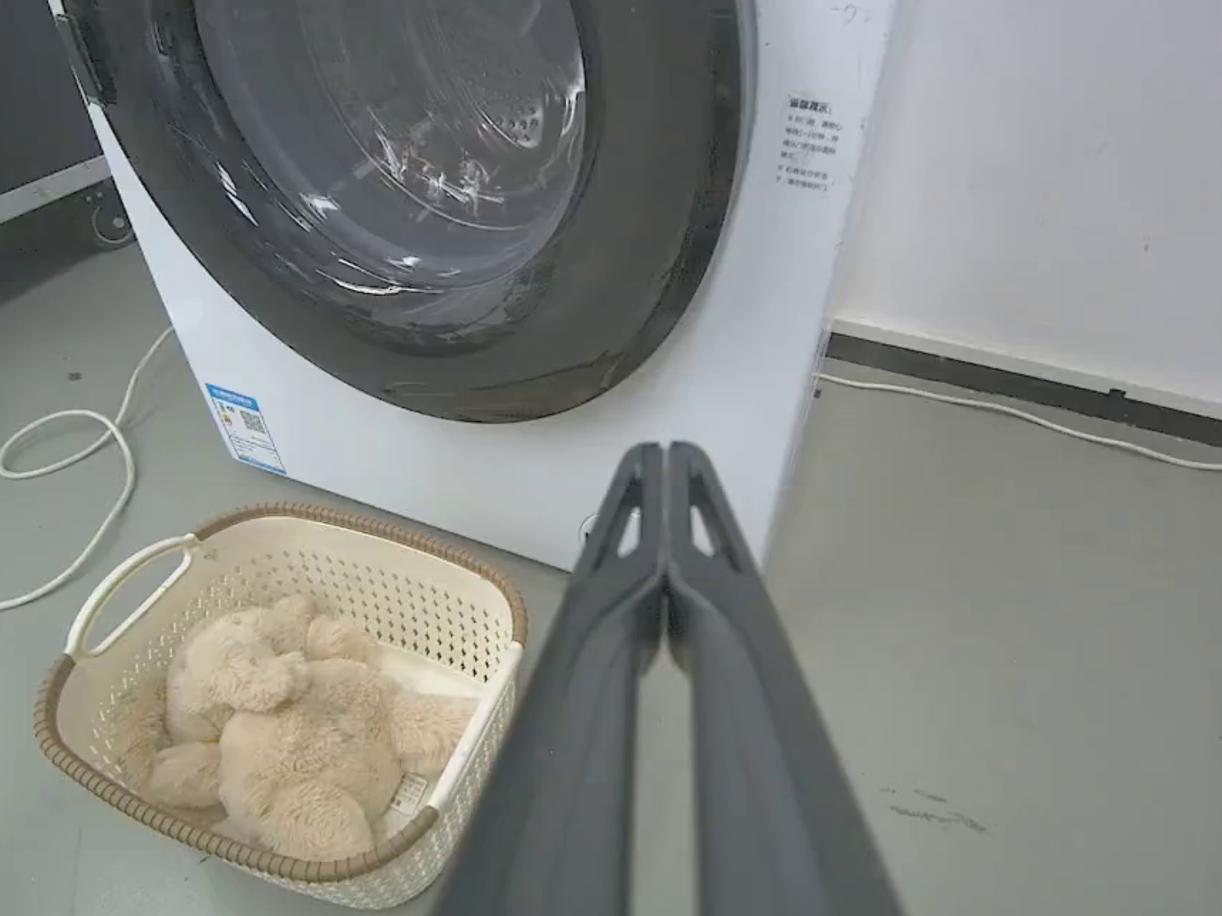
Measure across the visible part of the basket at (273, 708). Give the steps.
True size ≈ 25.2 cm
Endpoints: (212, 853), (355, 517)
Size in pixels = sqrt((355 - 212)^2 + (853 - 517)^2) = 365 px
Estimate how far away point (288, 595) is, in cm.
62.7
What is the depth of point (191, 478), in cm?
81.9
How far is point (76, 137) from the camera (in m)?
1.123
